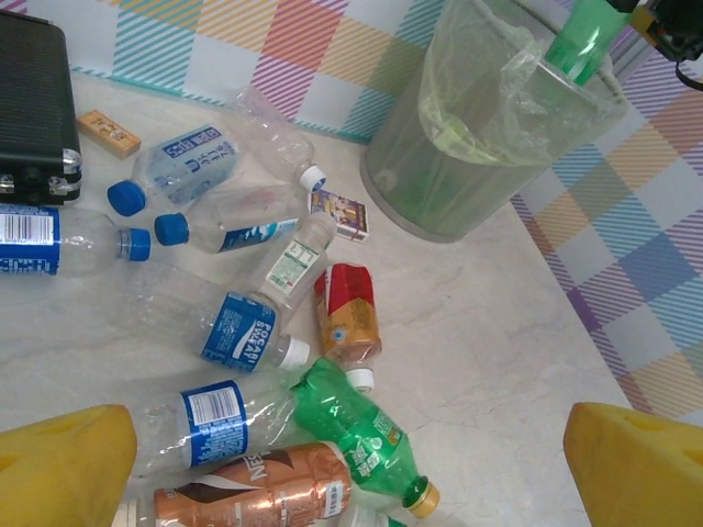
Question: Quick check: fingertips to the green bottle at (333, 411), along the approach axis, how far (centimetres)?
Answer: Approximately 21 centimetres.

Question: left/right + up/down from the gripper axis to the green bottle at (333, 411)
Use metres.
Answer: The gripper should go 0.01 metres to the left and 0.20 metres down.

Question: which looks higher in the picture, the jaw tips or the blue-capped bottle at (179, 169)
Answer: The blue-capped bottle at (179, 169) is higher in the picture.

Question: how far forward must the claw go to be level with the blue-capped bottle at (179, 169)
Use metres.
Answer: I'd say 0.36 metres.

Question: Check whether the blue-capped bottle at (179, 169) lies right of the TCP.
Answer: No

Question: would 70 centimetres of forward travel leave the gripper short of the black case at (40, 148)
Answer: No

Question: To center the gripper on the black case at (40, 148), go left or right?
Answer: Left, no doubt.

